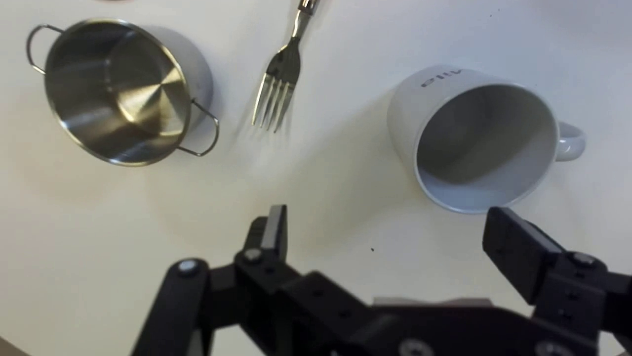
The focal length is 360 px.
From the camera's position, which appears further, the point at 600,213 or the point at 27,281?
the point at 27,281

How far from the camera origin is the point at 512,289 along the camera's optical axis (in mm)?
356

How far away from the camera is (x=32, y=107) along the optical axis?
0.316 m

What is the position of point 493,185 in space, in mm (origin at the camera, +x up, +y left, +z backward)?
(-4, -115, -237)

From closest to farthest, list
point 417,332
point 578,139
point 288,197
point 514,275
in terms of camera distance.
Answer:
point 417,332 → point 514,275 → point 578,139 → point 288,197

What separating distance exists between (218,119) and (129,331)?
0.890 feet

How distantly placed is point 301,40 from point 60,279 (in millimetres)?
351

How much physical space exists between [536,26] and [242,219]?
29.0 centimetres

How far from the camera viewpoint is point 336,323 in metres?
0.083

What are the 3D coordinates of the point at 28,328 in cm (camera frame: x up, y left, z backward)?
(-17.0, 32.9, -41.3)

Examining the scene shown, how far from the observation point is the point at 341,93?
0.974 feet

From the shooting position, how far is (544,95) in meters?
0.288

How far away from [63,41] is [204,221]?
182 mm

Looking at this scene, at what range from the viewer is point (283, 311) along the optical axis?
9.6 centimetres

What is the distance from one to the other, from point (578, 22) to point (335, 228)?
25.1 centimetres

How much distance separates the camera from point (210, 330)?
111mm

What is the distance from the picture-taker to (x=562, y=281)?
0.098 metres

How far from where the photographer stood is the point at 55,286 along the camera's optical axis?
15.30 inches

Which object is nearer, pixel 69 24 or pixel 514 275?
pixel 514 275

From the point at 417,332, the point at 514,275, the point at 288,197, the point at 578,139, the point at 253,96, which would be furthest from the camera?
the point at 288,197

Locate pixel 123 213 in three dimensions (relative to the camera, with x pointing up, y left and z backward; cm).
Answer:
(-3.3, 18.7, -35.1)

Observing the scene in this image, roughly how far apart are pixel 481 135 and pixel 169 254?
12.21 inches

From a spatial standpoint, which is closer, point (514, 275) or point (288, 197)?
point (514, 275)
